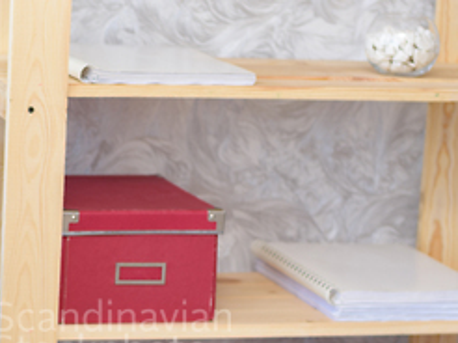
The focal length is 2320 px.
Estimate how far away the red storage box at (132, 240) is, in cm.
329.5
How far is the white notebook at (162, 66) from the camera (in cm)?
320.7
